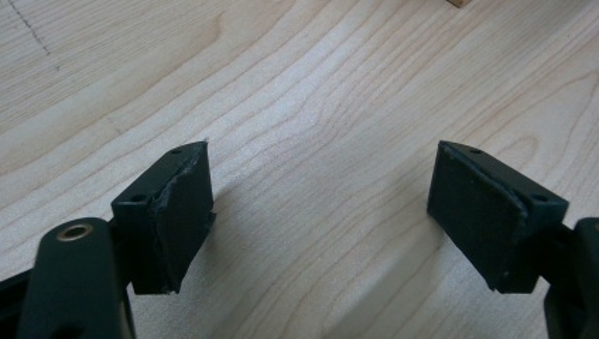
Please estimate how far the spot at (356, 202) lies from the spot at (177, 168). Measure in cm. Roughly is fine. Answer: 6 cm
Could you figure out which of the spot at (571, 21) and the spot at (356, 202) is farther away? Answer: the spot at (571, 21)
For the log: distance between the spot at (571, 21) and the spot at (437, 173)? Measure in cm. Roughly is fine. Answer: 13 cm
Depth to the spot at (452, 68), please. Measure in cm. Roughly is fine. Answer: 13 cm
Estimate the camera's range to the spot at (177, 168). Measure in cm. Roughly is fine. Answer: 7 cm
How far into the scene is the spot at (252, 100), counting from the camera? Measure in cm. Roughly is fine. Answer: 12 cm
